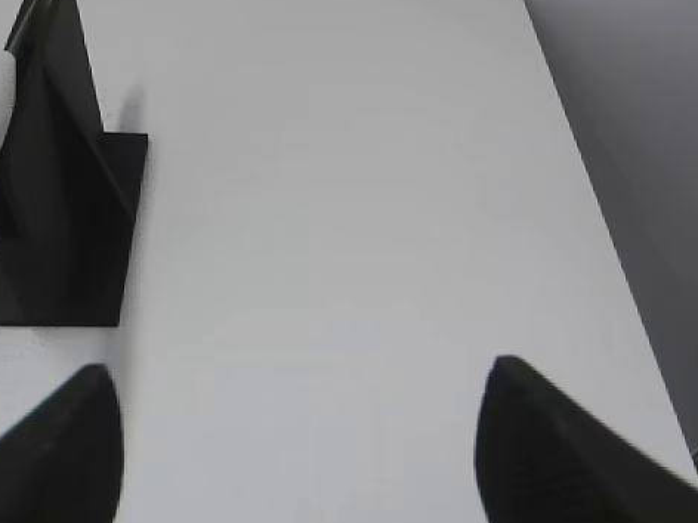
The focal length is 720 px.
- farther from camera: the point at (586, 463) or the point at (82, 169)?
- the point at (82, 169)
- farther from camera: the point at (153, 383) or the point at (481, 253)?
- the point at (481, 253)
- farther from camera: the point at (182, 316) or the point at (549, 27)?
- the point at (549, 27)
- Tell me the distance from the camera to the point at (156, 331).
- around 40.0 cm
